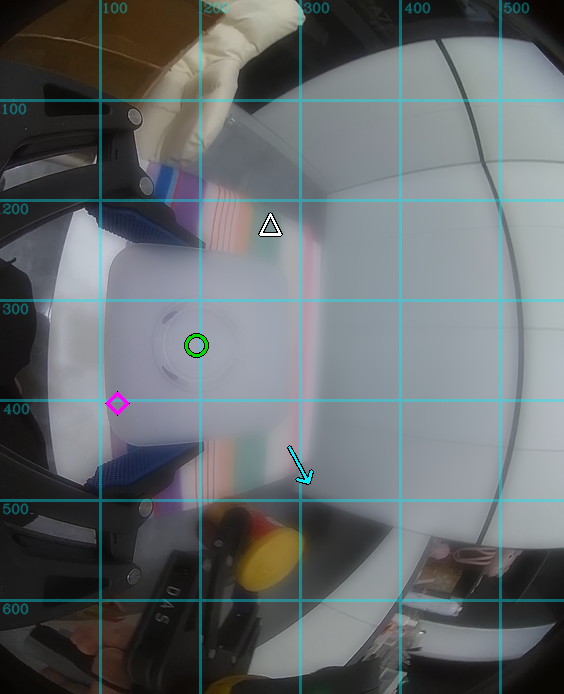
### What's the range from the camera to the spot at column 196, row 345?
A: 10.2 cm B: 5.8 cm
A: 10.2 cm

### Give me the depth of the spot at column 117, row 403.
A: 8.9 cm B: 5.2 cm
A: 8.9 cm

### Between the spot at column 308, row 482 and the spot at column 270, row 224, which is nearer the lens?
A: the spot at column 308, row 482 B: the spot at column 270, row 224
B: the spot at column 270, row 224

